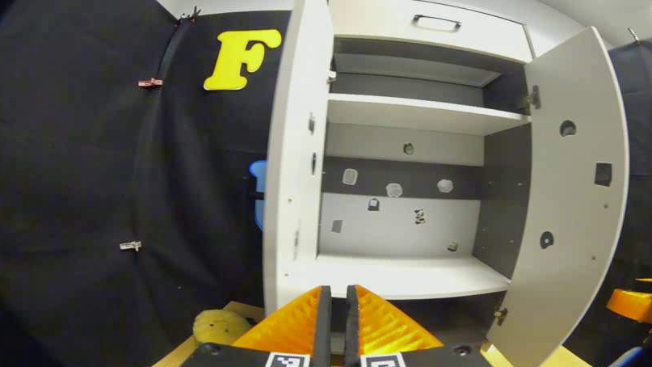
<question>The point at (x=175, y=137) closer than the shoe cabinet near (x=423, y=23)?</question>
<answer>no</answer>
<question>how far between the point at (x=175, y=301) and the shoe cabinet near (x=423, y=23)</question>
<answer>145 centimetres</answer>
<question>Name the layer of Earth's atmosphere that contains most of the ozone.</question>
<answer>Most of the ozone is found in the stratosphere.</answer>
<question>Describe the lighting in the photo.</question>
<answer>Bright on the cabinet, dark at the left</answer>
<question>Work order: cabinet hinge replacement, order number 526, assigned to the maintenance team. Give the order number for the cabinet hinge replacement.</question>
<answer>The order number for the cabinet hinge replacement is 526.</answer>
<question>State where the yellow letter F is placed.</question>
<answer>The yellow letter F is on the black cloth to the left of the cabinet.</answer>
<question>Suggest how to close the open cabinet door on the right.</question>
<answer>Push it gently, letting it swing on its hinges</answer>
